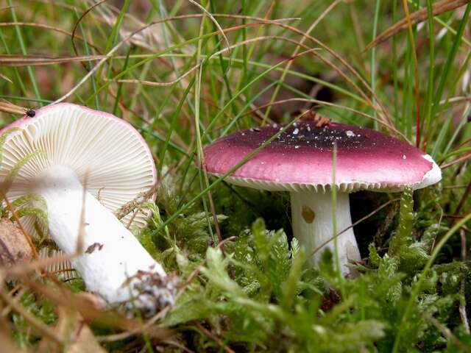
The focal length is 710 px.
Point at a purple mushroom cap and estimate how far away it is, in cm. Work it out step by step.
Position in the image: (315, 159)
Edge pixels: (204, 154), (438, 168)
Size in pixels = sqrt((438 - 204)**2 + (168 - 154)**2) = 234 px
Actual size ~ 7.4 cm
Distance = focal length * actual size / size in pixels = 710 * 7.4 / 234 = 22.5 cm
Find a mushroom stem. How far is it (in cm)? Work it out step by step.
Position in the image: (100, 243)
Edge pixels: (40, 174), (157, 307)
Size in pixels = sqrt((157 - 40)**2 + (307 - 174)**2) = 177 px
Actual size ~ 5.4 cm
Distance = focal length * actual size / size in pixels = 710 * 5.4 / 177 = 21.7 cm
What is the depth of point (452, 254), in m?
0.267
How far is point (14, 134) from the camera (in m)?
0.219
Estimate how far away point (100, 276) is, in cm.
20.9
